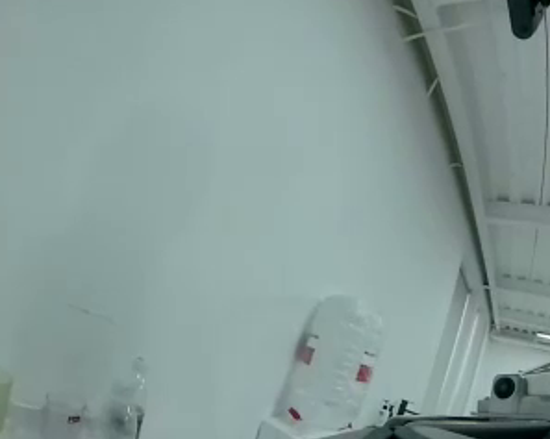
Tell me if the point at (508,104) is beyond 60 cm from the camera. yes
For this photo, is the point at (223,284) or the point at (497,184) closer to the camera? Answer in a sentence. When the point at (223,284) and the point at (497,184) are compared by distance to the camera, the closer is the point at (223,284).
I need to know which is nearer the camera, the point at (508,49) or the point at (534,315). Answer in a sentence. In the depth comparison of the point at (508,49) and the point at (534,315), the closer one is the point at (508,49).
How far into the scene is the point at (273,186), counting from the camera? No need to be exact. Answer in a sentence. Relative to the camera, the point at (273,186) sits at a depth of 90 cm.
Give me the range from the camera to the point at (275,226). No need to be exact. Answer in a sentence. The photo places the point at (275,226) at a depth of 91 cm.
